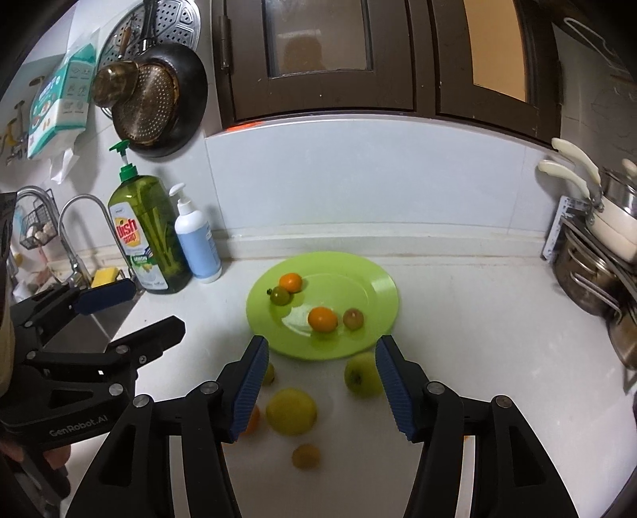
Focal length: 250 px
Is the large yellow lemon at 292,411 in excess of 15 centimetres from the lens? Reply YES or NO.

YES

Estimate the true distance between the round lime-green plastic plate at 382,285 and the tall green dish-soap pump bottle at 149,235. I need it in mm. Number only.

380

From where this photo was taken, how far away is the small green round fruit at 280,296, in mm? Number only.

346

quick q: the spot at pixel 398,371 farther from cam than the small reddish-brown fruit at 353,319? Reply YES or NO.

NO

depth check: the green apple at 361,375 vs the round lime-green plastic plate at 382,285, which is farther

round lime-green plastic plate

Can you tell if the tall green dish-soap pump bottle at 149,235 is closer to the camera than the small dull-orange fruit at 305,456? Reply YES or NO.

NO

